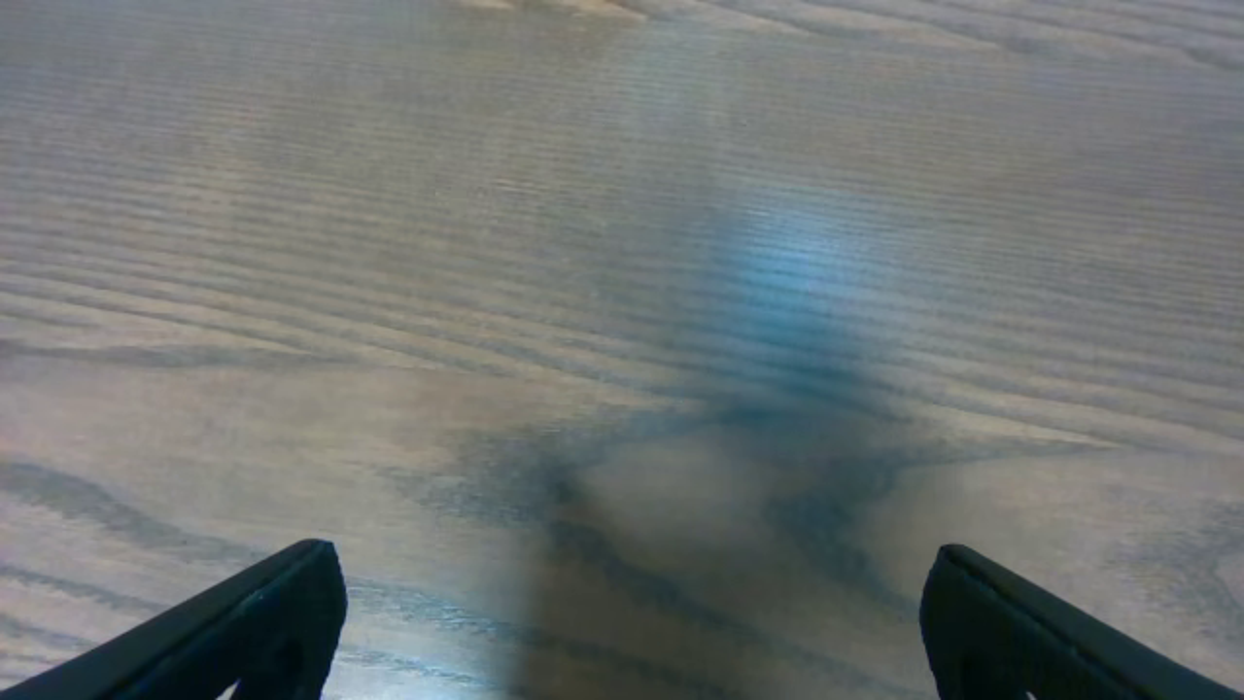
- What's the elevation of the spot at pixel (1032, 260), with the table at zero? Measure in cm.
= 0.0
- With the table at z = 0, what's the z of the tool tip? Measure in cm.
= 9.8
